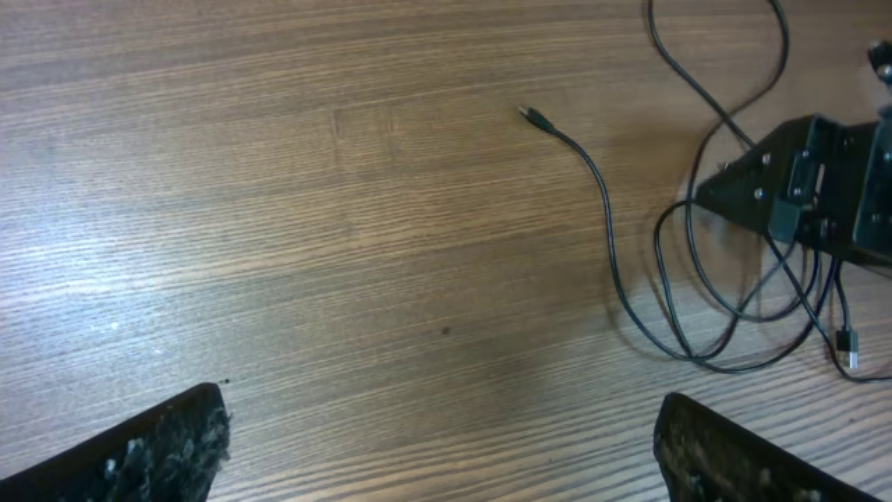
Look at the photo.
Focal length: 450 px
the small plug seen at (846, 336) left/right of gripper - Right.
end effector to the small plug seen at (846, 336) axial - 22 centimeters.
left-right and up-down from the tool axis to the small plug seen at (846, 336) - Right: 32 centimeters, down: 14 centimeters.
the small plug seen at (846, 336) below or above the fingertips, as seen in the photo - Above.
